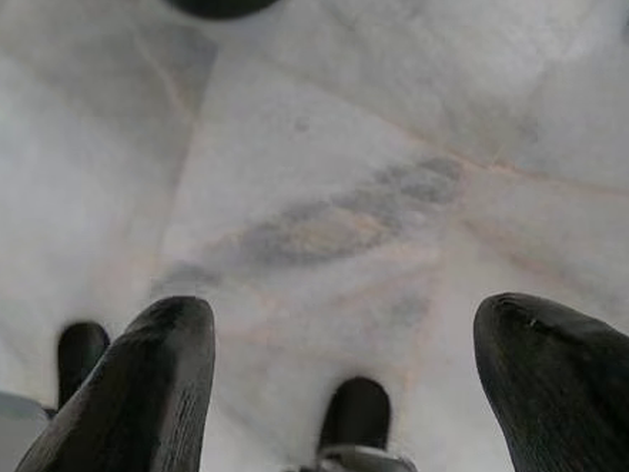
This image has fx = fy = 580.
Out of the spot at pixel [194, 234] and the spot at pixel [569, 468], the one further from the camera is the spot at pixel [194, 234].
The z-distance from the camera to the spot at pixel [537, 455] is 8.2 cm.
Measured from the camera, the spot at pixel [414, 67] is 71.5 cm away.
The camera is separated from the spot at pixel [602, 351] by 7.4 cm.
